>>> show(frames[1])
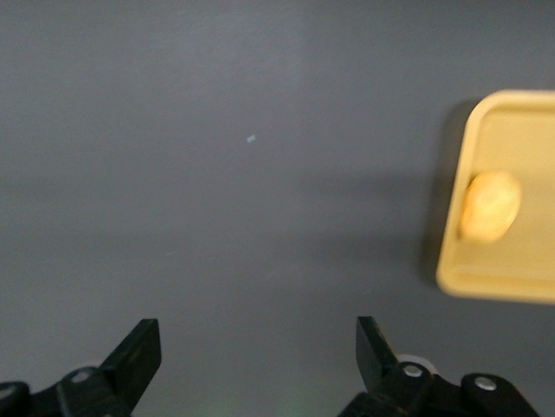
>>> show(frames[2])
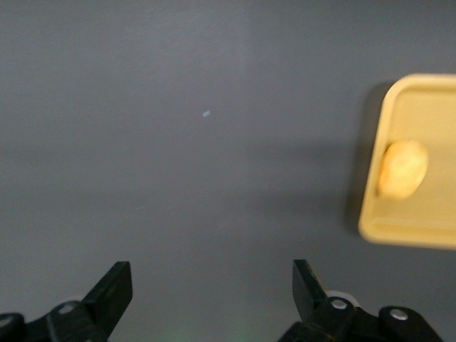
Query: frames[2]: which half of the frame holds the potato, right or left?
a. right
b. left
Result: a. right
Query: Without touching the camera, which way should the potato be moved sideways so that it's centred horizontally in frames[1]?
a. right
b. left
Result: b. left
